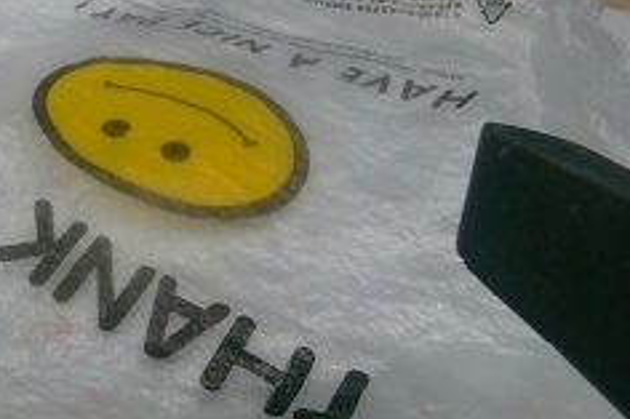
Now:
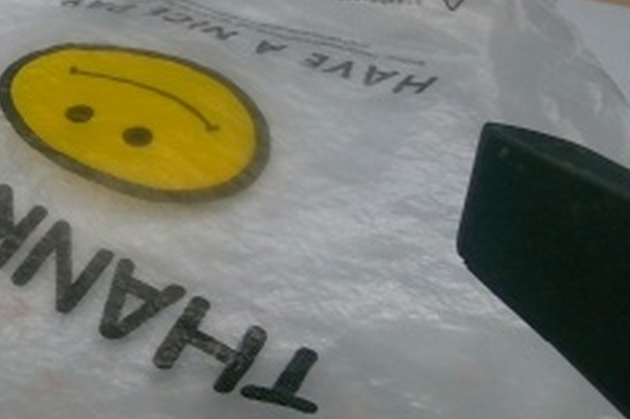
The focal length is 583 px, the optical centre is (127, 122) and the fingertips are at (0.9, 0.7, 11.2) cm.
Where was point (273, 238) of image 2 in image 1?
[316, 256]
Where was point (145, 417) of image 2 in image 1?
out of view
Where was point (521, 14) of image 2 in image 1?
[565, 28]
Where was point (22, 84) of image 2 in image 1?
[57, 97]
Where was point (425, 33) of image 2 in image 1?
[464, 47]
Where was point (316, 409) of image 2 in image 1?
out of view
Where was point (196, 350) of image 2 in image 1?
[244, 372]
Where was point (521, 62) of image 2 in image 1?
[566, 77]
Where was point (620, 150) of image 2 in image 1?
out of view
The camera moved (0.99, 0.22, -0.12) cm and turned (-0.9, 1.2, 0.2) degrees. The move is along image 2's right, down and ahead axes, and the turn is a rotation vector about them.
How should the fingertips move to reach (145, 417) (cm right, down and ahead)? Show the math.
In image 1: out of view, so can't triangulate
Estimated depth ≈ 15.2 cm
Right of the camera = (x − centre x) × depth ÷ focal length = (145 − 127) × 15.2 ÷ 583 = 0.5 cm
Down from the camera = (y − centre y) × depth ÷ focal length = (417 − 122) × 15.2 ÷ 583 = 7.7 cm
Offset = (right, down, depth) − fingertips = (0.5, 7.7, 15.2) − (0.9, 0.7, 11.2) = (-0.4, 7.0, 4.0) cm
Would the fingertips close on that exact spot? no
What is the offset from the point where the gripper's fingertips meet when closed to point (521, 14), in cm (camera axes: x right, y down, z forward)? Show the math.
In image 1: (565, 28)
Lens distortion: small
Without the rotation = (565, 28) rotated by (0.9, -1.2, -0.2) degrees = (547, 19)
Shift in x = 547 − 521 = 26 px
Pixels from centre = 547 − 127 = 420 px
Depth = (focal length × move right − pixels from centre × move ahead) ÷ shift = (583 × 0.99 − 420 × (-0.12)) ÷ 26 = (577.17 − (-50.4)) ÷ 26 = 627.57 ÷ 26 = 24.1 cm
Right of the camera ≈ 16.5 cm
Down from the camera ≈ -4.5 cm
Offset = (right, down, depth) − fingertips = (16.5, -4.5, 24.1) − (0.9, 0.7, 11.2) = (15.6, -5.2, 12.9) cm
Would the fingertips close on that exact spot? no
